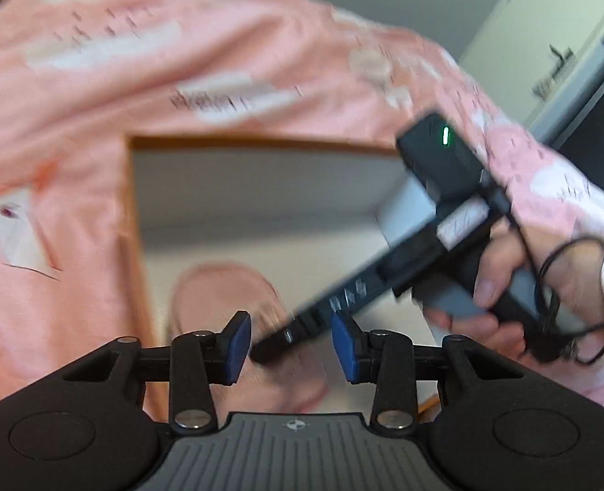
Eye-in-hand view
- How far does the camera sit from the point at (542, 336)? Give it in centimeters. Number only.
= 16.9
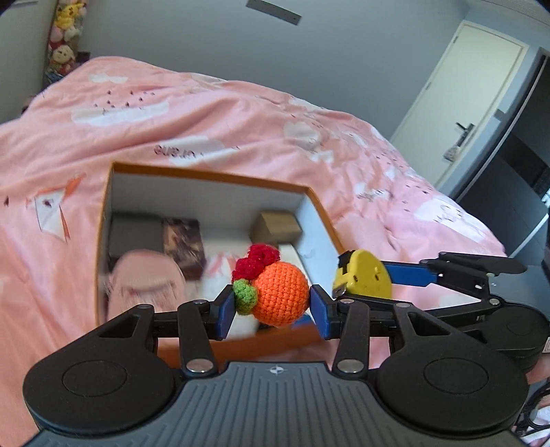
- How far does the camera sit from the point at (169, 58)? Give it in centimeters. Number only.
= 147.6
